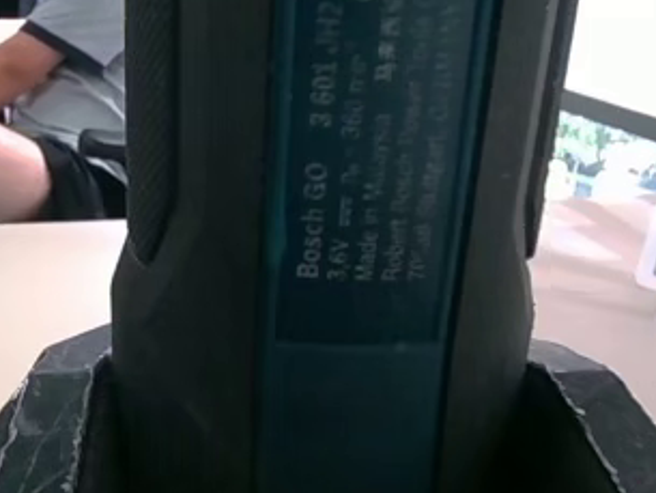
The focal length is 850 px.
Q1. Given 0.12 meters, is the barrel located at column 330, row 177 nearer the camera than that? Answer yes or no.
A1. yes

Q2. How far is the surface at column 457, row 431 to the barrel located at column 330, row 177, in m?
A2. about 0.024 meters

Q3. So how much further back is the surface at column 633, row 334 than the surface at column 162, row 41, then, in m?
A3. about 0.517 meters

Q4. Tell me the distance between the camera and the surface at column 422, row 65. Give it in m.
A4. about 0.059 meters

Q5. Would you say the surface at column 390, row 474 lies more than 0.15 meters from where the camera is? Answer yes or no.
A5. no

